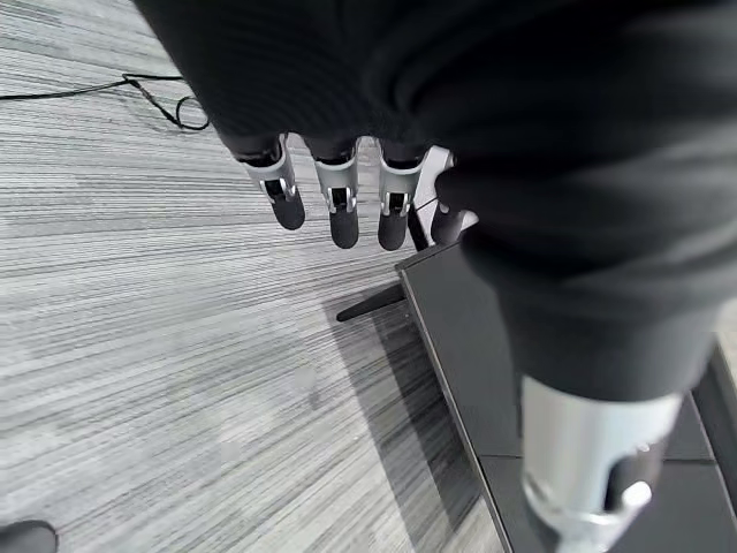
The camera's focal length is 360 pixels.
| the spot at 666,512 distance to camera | 0.47 metres |
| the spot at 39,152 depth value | 0.53 metres |
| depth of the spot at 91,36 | 0.62 metres |
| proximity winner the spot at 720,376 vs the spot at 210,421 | the spot at 720,376 |
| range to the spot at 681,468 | 0.45 metres |
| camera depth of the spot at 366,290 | 0.93 metres |
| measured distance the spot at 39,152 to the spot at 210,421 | 0.48 metres |
